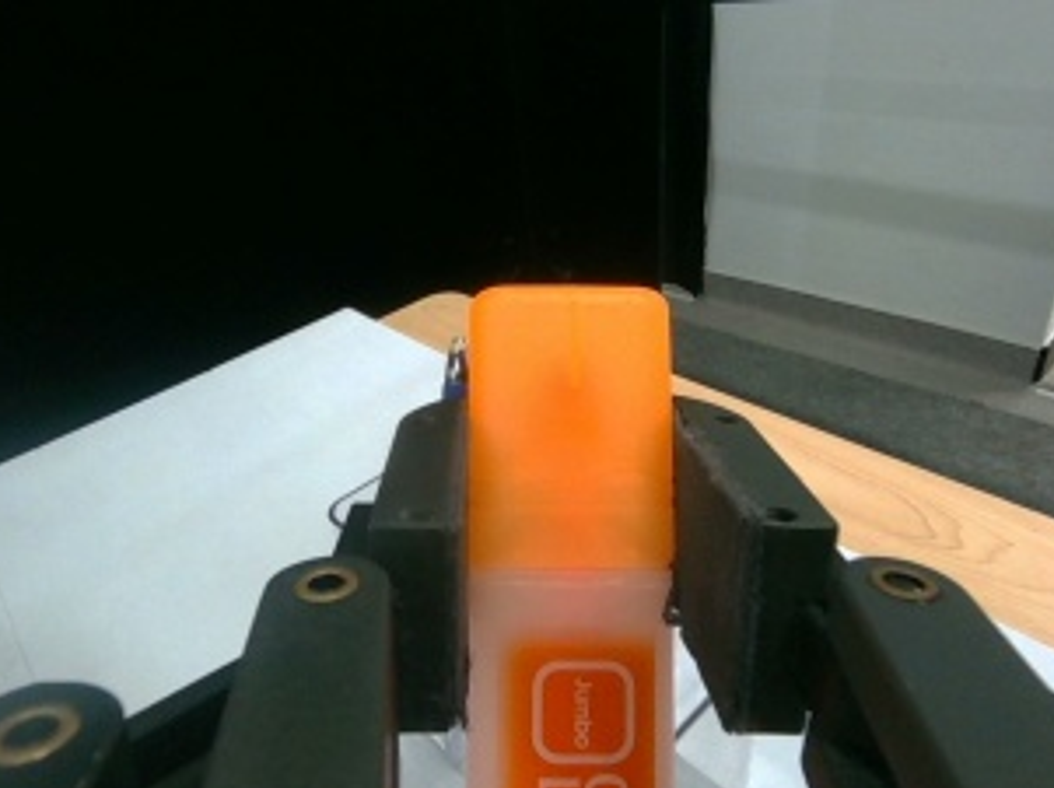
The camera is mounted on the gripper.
Question: How wide should I open the fingers to get around the translucent orange cap (meters)? Digits only.
Answer: 0.025

